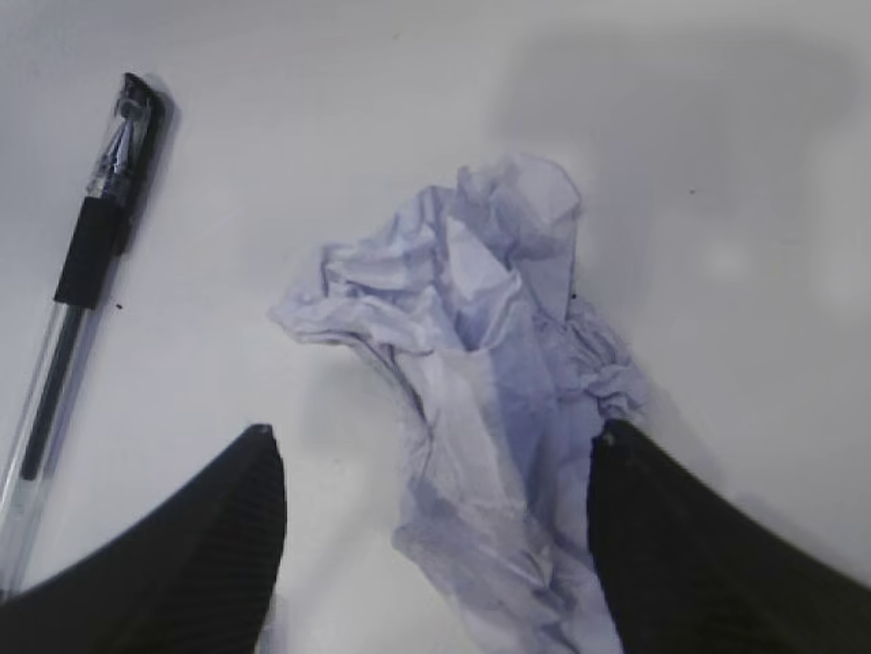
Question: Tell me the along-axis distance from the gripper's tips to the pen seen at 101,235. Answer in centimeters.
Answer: 8.0 cm

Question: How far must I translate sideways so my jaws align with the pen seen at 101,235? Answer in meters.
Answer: left by 0.090 m

